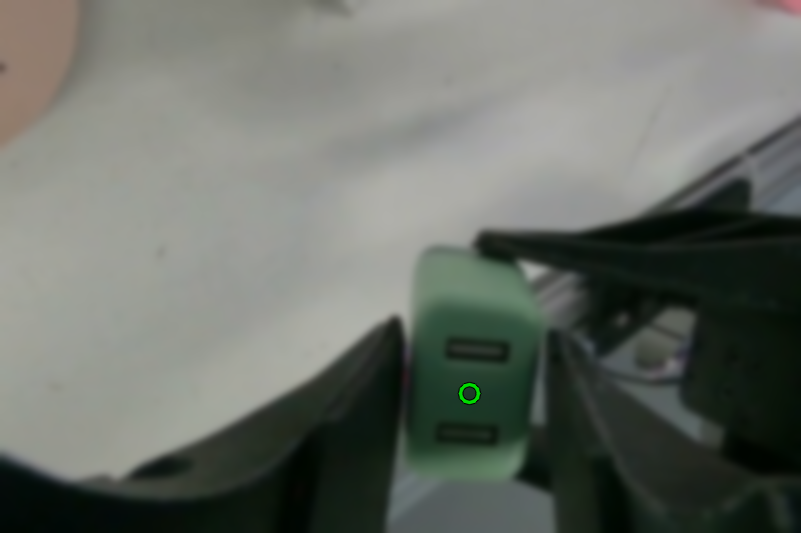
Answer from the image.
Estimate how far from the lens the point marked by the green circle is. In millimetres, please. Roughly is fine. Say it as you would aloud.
One hundred forty-one millimetres.
